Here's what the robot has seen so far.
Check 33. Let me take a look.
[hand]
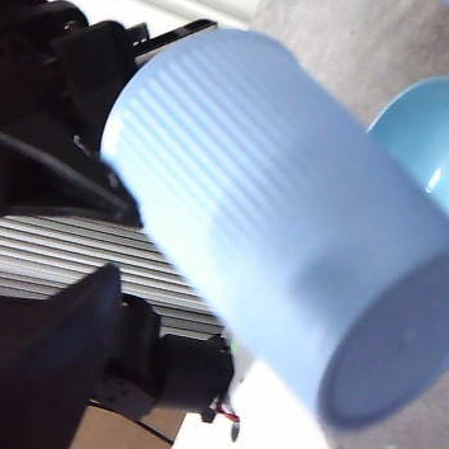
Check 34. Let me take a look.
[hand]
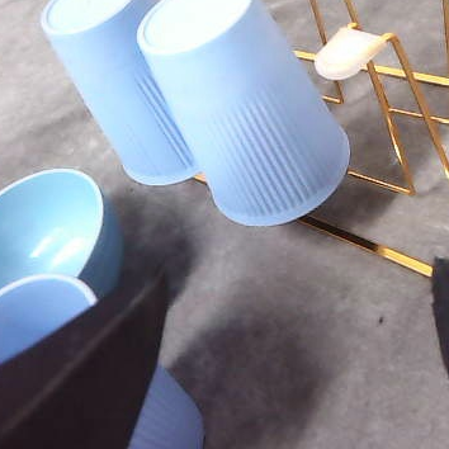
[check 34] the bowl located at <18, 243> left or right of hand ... left
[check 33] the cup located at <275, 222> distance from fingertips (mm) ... 25
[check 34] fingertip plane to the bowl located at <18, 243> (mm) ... 223
